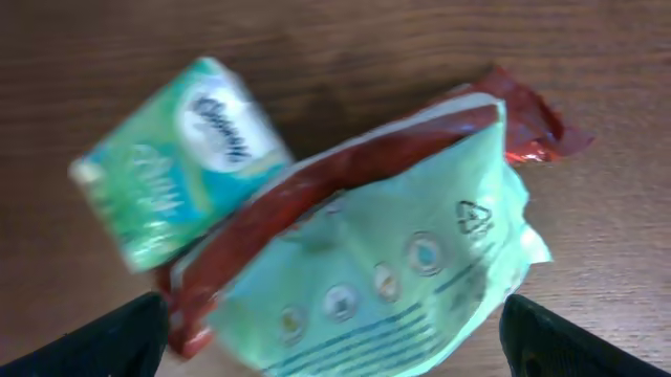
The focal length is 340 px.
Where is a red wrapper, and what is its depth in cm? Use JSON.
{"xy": [304, 194], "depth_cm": 12.1}
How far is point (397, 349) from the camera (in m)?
0.10
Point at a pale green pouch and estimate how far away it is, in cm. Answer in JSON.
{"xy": [408, 261], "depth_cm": 9.7}
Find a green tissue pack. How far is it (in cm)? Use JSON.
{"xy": [172, 157], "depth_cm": 13.1}
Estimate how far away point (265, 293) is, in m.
0.11
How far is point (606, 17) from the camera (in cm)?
14.3
